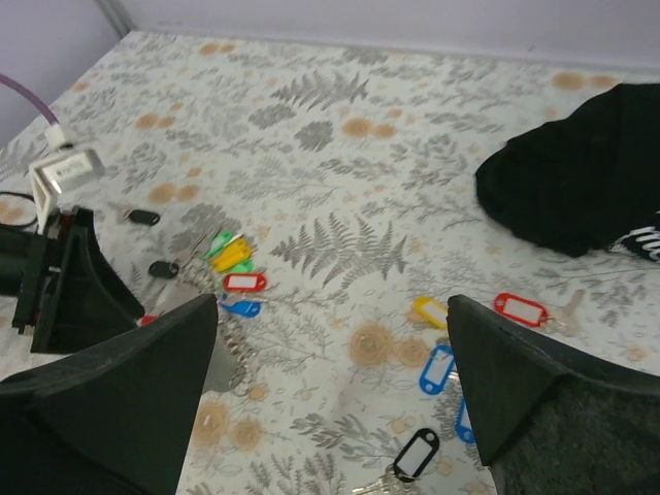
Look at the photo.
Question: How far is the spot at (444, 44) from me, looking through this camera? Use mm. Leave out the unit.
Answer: 623

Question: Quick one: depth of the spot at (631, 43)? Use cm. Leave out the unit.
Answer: 52.9

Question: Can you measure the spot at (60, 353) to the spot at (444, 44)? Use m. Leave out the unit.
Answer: 0.639

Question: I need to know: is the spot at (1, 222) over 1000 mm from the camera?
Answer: no

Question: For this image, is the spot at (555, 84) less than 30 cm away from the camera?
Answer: no

